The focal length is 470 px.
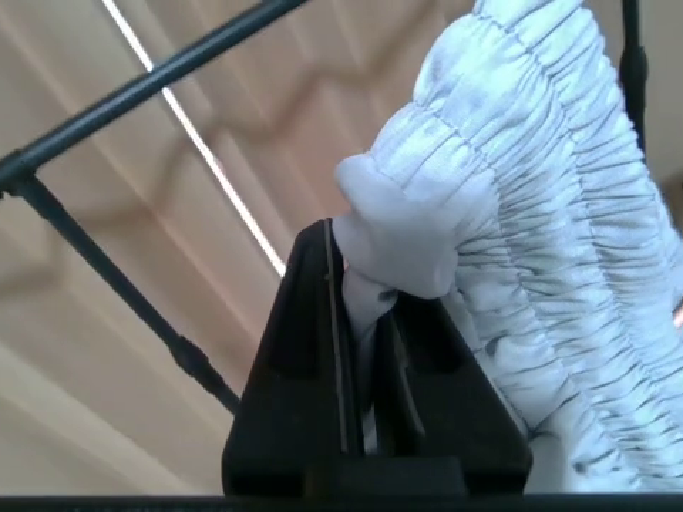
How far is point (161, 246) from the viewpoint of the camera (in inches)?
28.81

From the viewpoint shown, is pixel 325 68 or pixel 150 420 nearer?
pixel 325 68

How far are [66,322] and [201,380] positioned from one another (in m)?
0.277

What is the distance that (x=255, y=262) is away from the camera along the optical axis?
0.768 metres

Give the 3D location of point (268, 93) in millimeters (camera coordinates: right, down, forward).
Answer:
(-107, -237, 672)

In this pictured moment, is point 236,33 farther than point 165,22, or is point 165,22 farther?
point 165,22

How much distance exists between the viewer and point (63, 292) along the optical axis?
697 millimetres

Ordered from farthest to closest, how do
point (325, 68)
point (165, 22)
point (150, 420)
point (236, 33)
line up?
point (150, 420) > point (325, 68) > point (165, 22) > point (236, 33)

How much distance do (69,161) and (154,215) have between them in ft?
0.482

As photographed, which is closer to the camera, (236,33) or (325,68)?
(236,33)

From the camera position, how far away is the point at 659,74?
0.957 metres

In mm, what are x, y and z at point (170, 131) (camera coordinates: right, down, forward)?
(-230, -167, 613)

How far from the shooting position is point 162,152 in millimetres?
635

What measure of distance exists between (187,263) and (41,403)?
32.8cm

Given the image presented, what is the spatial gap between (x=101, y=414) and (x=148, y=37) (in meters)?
0.602

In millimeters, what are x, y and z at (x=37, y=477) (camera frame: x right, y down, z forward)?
(-550, 402, 806)

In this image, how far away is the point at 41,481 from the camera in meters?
0.812

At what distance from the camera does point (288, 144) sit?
728mm

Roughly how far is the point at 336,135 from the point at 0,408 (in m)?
0.708

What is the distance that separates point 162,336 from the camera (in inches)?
21.58

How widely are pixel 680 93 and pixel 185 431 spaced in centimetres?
123.4

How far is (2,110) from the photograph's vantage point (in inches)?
20.91

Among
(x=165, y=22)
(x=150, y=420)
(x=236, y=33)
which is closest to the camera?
(x=236, y=33)
